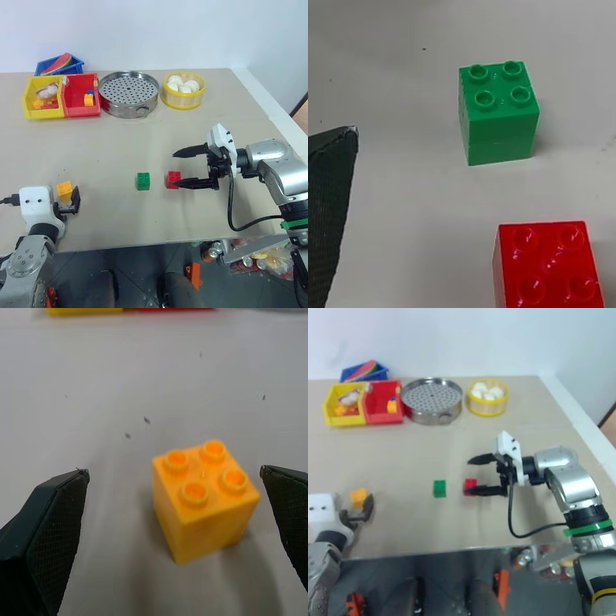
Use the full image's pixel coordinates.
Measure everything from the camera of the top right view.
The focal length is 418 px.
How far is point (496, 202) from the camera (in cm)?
18.2
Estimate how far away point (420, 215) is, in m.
0.176
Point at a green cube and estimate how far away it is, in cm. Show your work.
Position in the image: (497, 110)
Edge pixels: (493, 64), (506, 161)
Apparent size = sqrt((506 - 493)^2 + (161 - 64)^2) = 98 px
Actual size: about 4.5 cm
Depth = focal length * actual size / apparent size = 418 * 4.5 / 98 = 19.2 cm
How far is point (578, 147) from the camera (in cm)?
20.1
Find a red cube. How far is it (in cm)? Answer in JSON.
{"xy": [547, 278], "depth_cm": 13.0}
